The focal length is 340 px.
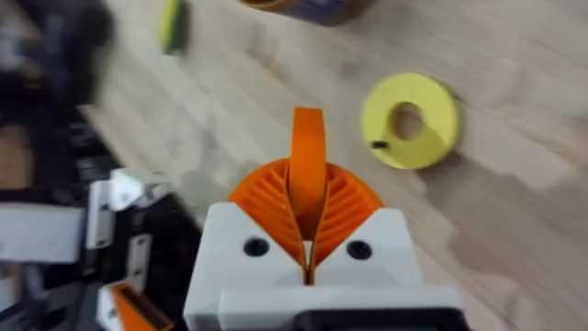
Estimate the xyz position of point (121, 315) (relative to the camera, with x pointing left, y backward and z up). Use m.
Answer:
(0.184, -0.350, -0.162)

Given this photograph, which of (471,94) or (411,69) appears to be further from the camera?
(411,69)

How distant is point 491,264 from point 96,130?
77.1 cm

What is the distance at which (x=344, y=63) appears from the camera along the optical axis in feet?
1.22

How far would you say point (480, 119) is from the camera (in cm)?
29.7

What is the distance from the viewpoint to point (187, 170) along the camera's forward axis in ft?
1.81

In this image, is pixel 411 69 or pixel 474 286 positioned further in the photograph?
pixel 411 69

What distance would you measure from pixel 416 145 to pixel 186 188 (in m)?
0.39

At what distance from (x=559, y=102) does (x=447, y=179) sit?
0.343 feet

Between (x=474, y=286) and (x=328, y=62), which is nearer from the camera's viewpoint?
(x=474, y=286)

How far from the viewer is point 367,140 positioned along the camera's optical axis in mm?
344

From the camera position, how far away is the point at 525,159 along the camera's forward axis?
10.93 inches

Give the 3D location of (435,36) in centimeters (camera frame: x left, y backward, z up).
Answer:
(-12.9, -31.7, 11.7)

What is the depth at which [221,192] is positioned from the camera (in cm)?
50.6

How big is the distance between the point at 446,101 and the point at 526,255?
5.68 inches

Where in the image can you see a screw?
(378, 144)

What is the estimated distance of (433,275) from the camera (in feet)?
1.06

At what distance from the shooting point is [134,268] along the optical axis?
1.263 feet
